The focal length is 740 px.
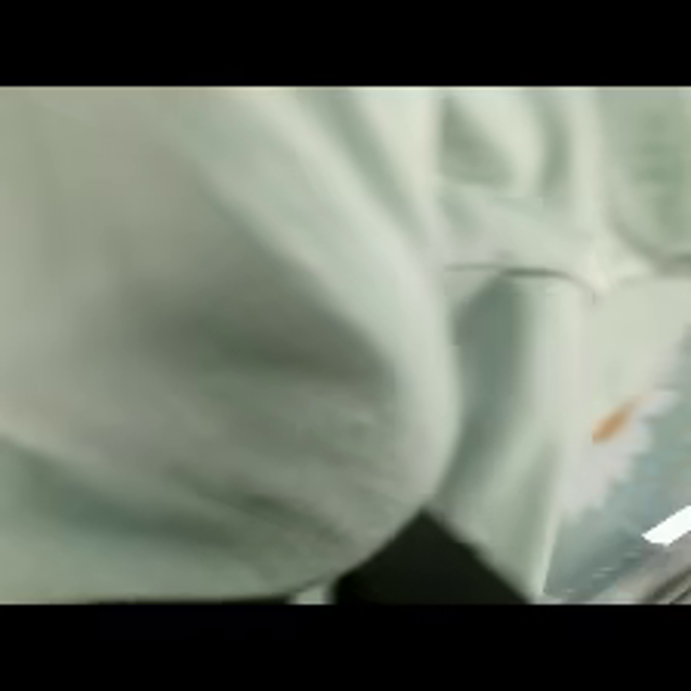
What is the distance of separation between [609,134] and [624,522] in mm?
237

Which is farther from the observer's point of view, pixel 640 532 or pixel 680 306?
pixel 640 532

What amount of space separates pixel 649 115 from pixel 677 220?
5.4 cm

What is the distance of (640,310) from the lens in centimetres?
27.7

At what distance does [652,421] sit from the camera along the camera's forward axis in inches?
13.35

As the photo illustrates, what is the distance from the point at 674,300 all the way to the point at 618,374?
37mm

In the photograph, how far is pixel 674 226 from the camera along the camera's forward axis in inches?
10.29

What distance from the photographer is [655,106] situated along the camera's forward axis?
22.0 centimetres

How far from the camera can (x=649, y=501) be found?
1.287 ft

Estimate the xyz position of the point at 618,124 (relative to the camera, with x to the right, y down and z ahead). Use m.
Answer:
(0.086, -0.067, 0.214)

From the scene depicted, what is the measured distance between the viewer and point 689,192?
25.6 cm

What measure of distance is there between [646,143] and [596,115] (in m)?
0.032

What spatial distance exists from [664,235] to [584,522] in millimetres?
145

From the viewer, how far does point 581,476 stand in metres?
0.314

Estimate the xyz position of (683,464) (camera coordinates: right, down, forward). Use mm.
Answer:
(196, 58, 403)

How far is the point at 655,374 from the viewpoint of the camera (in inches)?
12.45

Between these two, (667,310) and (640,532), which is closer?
(667,310)

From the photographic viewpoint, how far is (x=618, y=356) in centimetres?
28.4

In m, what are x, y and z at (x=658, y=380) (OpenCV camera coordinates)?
(0.146, 0.010, 0.321)
